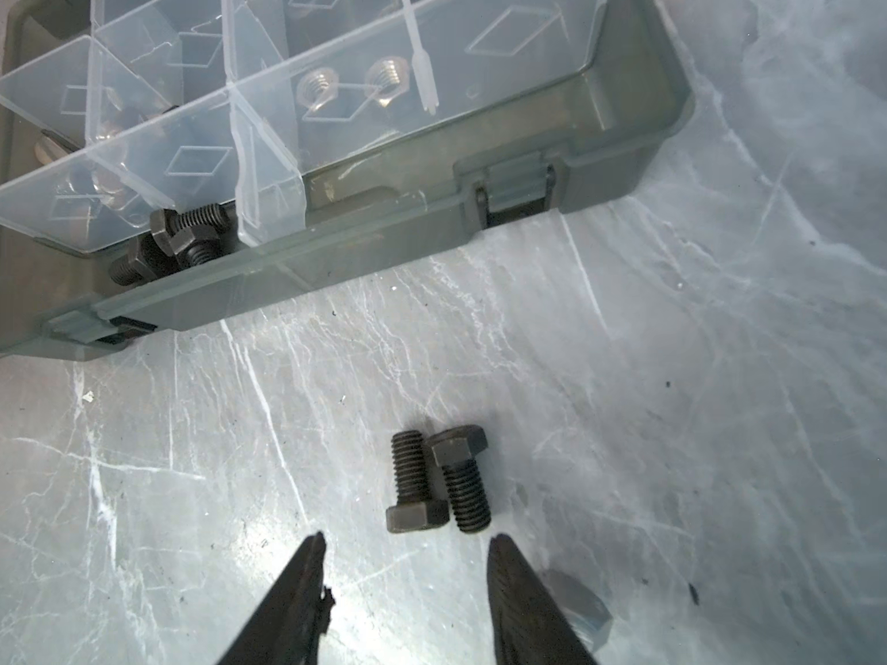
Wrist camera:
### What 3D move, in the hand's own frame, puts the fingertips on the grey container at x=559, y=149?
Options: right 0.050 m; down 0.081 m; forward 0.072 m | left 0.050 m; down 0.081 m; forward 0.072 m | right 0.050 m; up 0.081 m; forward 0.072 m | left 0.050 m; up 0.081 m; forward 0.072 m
right 0.050 m; up 0.081 m; forward 0.072 m

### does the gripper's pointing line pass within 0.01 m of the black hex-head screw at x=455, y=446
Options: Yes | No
No

